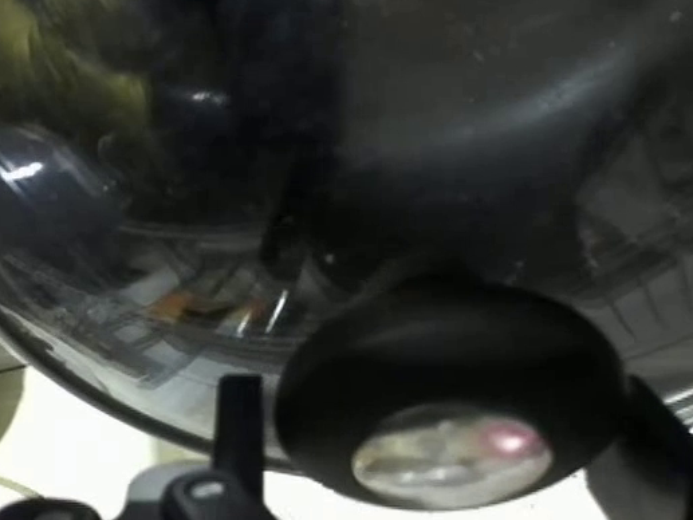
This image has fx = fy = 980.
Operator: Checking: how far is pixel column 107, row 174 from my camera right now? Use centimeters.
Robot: The depth is 21.8 cm.
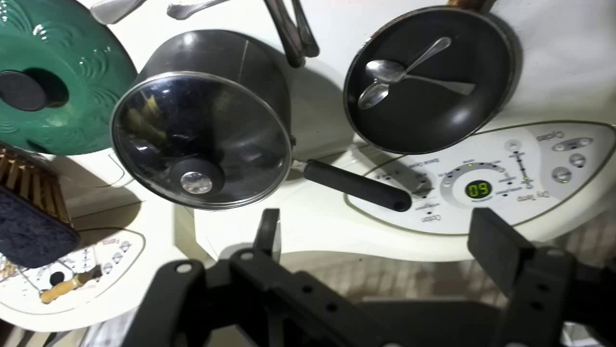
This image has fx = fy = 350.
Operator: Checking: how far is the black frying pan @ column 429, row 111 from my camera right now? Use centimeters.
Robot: The depth is 48.7 cm.
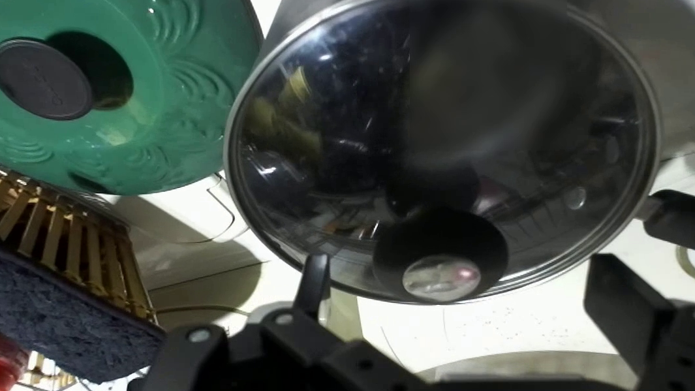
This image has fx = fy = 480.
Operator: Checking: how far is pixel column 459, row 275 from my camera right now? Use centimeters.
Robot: The depth is 18.1 cm.
